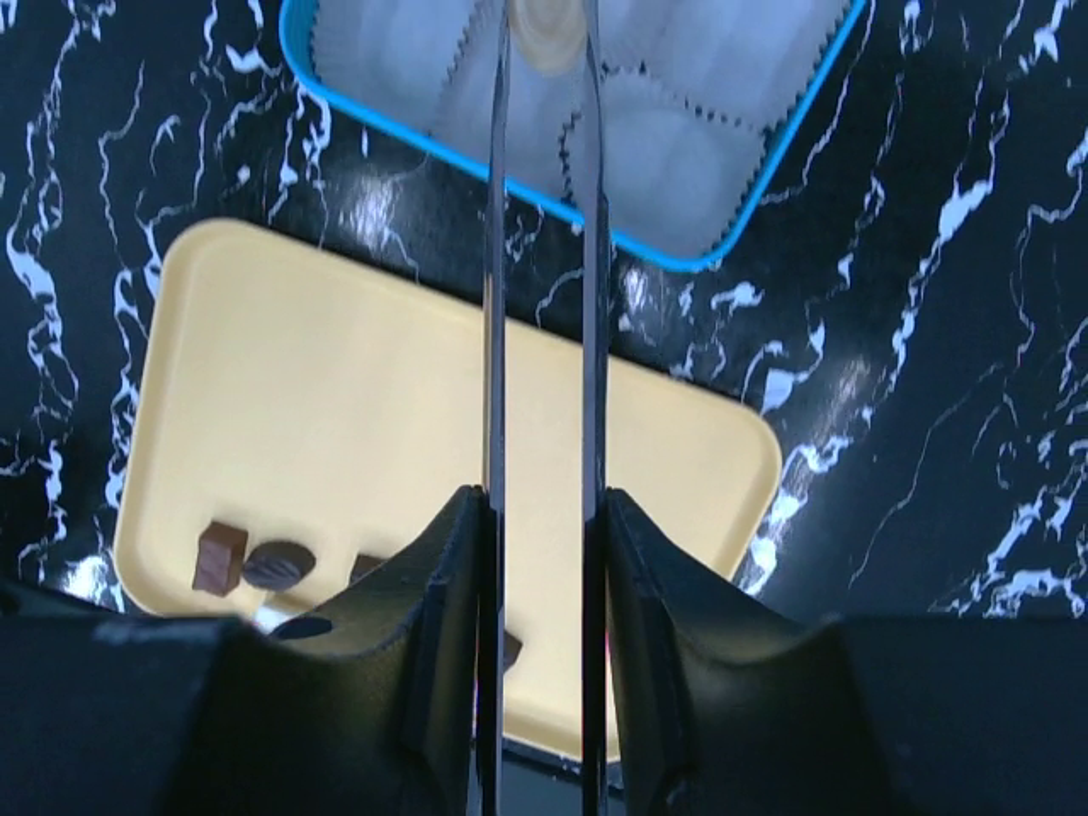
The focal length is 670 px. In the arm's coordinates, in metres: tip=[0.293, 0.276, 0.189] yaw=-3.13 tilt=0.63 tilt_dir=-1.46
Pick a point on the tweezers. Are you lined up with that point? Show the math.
Tweezers: at (493, 704)
Where the gripper would land if it went straight down: (573, 367)
Offset right in the picture ≈ -0.006 m
Offset up in the picture ≈ -0.027 m
Picture right, in the arm's axes = (cos(yaw), sin(yaw)) = (cos(-3.13), sin(-3.13)) = (-1.000, -0.012)
Picture up, in the arm's axes = (-sin(yaw), cos(yaw)) = (0.012, -1.000)
Move = offset right × picture right + offset up × picture up = -0.006 × (-1.000, -0.012) + (-0.027) × (0.012, -1.000) = (0.006, 0.027) m
Goal = tip + move = (0.293, 0.276) + (0.006, 0.027) = (0.299, 0.303) m
Distance to move = √(0.006² + 0.027²) = 0.028 m
Lined up (within 0.02 m)? 0.028 ≥ 0.02, so no
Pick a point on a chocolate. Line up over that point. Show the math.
Chocolate: at (221, 548)
Where the gripper would land if it went straight down: (573, 367)
Offset right in the picture ≈ -0.181 m
Offset up in the picture ≈ -0.093 m
Picture right, in the arm's axes = (cos(yaw), sin(yaw)) = (cos(-3.13), sin(-3.13)) = (-1.000, -0.012)
Picture up, in the arm's axes = (-sin(yaw), cos(yaw)) = (0.012, -1.000)
Move = offset right × picture right + offset up × picture up = -0.181 × (-1.000, -0.012) + (-0.093) × (0.012, -1.000) = (0.180, 0.095) m
Goal = tip + move = (0.293, 0.276) + (0.180, 0.095) = (0.473, 0.371) m
Distance to move = √(0.180² + 0.095²) = 0.204 m
Lined up already (within 0.02 m)? 0.204 ≥ 0.02, so no
